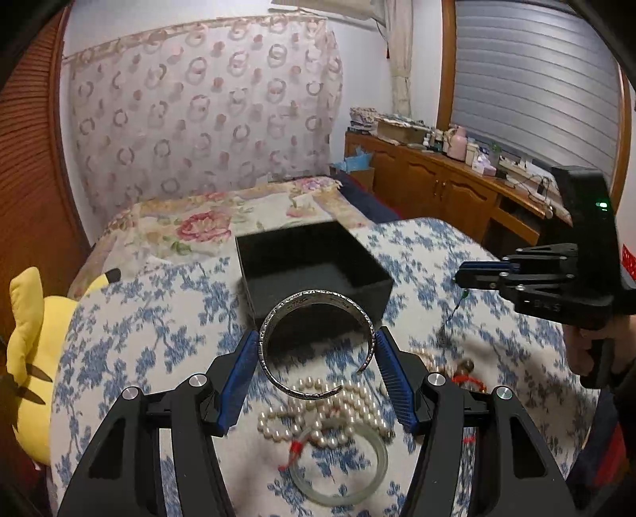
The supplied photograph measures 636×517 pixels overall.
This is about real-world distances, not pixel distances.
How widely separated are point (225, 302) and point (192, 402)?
0.696ft

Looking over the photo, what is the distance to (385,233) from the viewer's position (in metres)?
0.404

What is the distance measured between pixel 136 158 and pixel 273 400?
2.055 meters

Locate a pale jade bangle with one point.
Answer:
(358, 477)

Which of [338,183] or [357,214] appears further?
[338,183]

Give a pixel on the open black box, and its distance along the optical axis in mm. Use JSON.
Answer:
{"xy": [310, 263], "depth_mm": 317}

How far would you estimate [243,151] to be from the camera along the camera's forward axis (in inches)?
69.77

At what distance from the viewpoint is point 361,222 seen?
3.351ft

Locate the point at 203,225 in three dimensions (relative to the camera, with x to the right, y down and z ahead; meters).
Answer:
(-0.503, -0.200, 0.985)

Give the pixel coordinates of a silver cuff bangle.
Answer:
(274, 330)

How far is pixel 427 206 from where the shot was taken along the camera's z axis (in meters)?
1.484

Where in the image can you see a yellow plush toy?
(32, 350)

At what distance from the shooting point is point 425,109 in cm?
159.6

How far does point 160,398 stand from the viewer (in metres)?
0.064

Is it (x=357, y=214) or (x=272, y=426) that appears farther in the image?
(x=357, y=214)

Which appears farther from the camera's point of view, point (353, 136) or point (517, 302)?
point (353, 136)

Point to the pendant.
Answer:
(463, 295)

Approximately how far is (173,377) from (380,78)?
2664 mm

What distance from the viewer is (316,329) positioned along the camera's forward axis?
0.694ft

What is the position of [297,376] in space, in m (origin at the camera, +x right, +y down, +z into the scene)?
(-0.018, 0.092, 0.197)

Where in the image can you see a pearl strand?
(338, 414)

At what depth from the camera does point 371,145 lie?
71.03 inches

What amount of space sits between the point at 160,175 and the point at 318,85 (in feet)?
4.889
